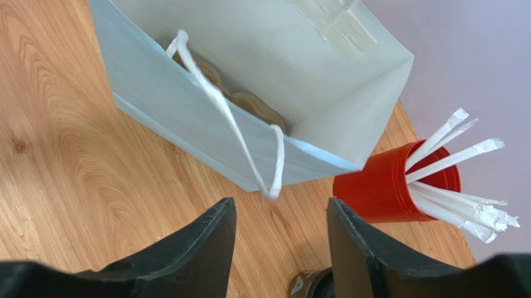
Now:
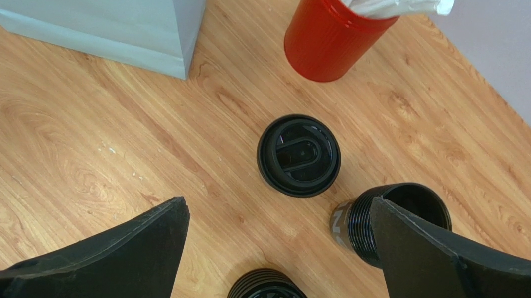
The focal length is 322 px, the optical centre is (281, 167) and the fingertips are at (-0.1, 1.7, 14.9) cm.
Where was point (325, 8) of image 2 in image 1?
[393, 188]
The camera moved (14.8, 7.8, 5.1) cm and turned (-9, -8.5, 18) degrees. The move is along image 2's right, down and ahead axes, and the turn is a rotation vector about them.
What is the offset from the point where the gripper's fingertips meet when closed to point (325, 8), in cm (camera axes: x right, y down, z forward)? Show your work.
Same point in image 1: (393, 188)
Lens distortion: small
Without the rotation = (393, 188) rotated by (9, 8.5, -18) degrees = (444, 91)
Disparity in x = 444 - 325 = 119 px
Pixels from centre = 444 - 281 = 163 px
Depth = (focal length × move right - pixels from centre × move ahead) / disparity = (322 × 14.8 - 163 × 5.1) / 119 = (4765.6 - 831.3) / 119 = 3934.3 / 119 = 33.1 cm
Right of the camera ≈ 4.6 cm
Down from the camera ≈ -16.5 cm
From the fingertips = (right, down, depth) - fingertips = (4.6, -16.5, 33.1) - (-0.1, 1.7, 14.9) = (4.7, -18.2, 18.2) cm
Would closing now pinch that exact spot? no
